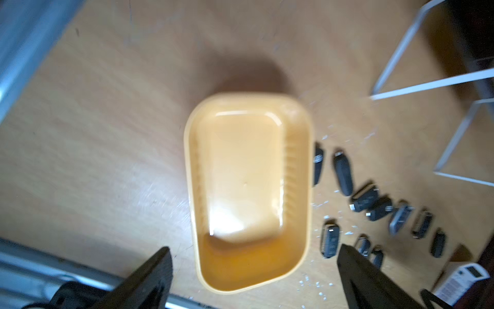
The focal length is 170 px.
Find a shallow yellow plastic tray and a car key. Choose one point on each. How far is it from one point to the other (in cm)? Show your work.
Shallow yellow plastic tray: pixel (249, 140), depth: about 28.0 cm
Car key: pixel (362, 200), depth: about 35.8 cm
Offset in the image plane: about 25.6 cm
Depth offset = 35.8 - 28.0 = 7.8 cm
Straight-line distance = sqrt(offset in the image plane^2 + depth offset^2) = sqrt(25.6^2 + 7.8^2) = 26.8 cm
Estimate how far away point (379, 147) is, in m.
0.369
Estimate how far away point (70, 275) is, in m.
0.237
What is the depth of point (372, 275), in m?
0.069
